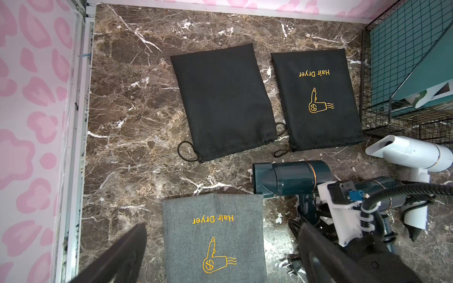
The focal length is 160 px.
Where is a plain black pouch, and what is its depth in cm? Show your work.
Pixel: (225, 99)
Endpoints: (212, 50), (229, 154)
Span in the image = sqrt((229 - 212)^2 + (154 - 50)^2) = 105 px
Physical span: about 23.8 cm
Distance = focal length * physical span / span in the image = 160 * 23.8 / 105 = 36.3 cm
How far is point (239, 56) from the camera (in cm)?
39.4
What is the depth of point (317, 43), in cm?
44.9
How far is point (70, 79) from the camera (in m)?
0.385
